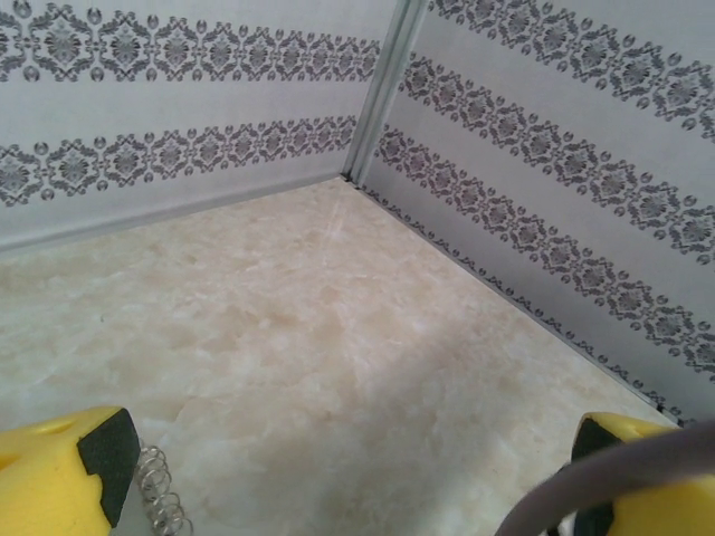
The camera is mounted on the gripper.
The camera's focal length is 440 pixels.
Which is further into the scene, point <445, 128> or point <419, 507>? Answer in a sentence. Comparing how far point <445, 128> and point <419, 507> are from the camera, the farther is point <445, 128>.
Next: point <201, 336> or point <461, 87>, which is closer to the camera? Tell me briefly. Depth-wise, of point <201, 336> and point <461, 87>, the nearer is point <201, 336>.
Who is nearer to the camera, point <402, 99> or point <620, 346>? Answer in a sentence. When point <402, 99> and point <620, 346> are compared by distance to the camera, the closer is point <620, 346>.
